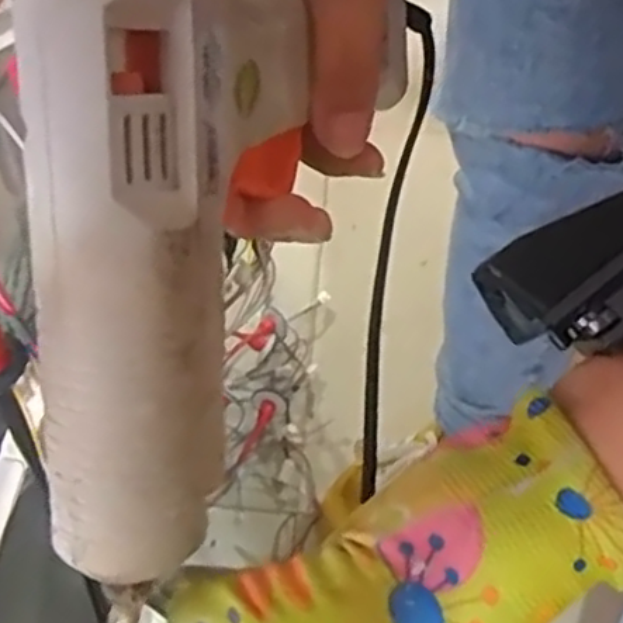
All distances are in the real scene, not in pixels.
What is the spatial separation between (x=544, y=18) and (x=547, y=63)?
0.029 m

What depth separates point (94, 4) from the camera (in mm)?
167

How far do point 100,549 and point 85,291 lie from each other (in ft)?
0.213

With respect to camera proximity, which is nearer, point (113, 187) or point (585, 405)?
point (113, 187)

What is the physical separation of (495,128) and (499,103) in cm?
1.8

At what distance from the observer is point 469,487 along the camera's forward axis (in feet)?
0.754

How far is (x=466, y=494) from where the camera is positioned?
0.228 meters

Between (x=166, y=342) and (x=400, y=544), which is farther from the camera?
(x=400, y=544)

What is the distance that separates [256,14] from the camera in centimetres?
22.0

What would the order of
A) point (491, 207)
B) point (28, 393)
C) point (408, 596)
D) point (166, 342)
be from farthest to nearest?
point (491, 207) → point (28, 393) → point (408, 596) → point (166, 342)

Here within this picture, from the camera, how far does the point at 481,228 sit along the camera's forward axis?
2.129ft

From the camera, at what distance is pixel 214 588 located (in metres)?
0.239

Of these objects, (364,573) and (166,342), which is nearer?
(166,342)

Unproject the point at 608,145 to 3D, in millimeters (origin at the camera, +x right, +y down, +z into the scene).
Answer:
(181, -102, 531)

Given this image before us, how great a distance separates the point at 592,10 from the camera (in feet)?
1.532

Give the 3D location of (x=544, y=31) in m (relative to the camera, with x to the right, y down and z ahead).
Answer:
(0.132, -0.159, 0.486)

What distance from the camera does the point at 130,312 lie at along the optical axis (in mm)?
188

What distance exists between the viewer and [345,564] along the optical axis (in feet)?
0.746

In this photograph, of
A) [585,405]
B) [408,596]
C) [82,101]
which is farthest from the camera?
[585,405]

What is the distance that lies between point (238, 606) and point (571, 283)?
132 millimetres

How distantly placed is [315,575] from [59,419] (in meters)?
0.081

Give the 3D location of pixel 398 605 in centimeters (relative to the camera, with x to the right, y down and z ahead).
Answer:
(2.2, 7.4, 21.9)

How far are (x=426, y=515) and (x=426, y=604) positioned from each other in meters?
0.021
